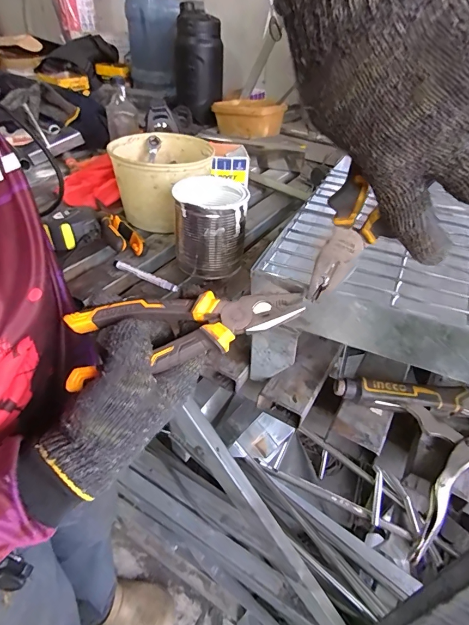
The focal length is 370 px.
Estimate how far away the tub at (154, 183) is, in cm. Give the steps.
Opposite edges: (106, 151), (214, 151)
Physical size ≈ 18.4 cm
Size in the image = 214 − 106 = 108 px
Depth = focal length × physical size / size in the image = 370 × 18.4 / 108 = 63.0 cm
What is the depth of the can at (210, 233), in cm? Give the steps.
Opposite edges: (210, 174), (210, 280)
Physical size ≈ 15.0 cm
Size in the image = 280 − 174 = 106 px
Depth = focal length × physical size / size in the image = 370 × 15.0 / 106 = 52.4 cm
